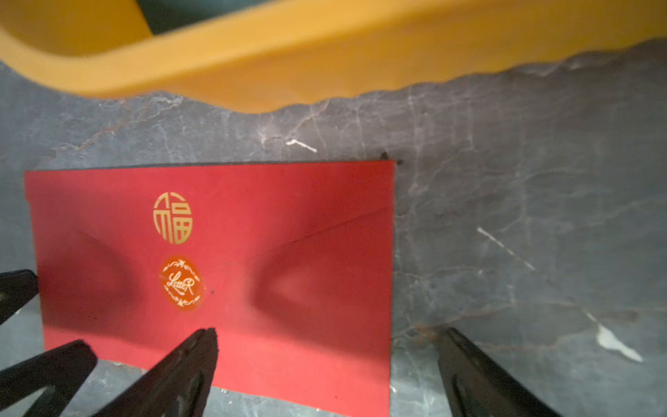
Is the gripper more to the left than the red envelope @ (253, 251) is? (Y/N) N
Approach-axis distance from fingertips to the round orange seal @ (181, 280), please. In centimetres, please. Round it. Estimated 3 centimetres.
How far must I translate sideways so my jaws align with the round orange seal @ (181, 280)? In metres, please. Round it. I'd say 0.08 metres to the left.
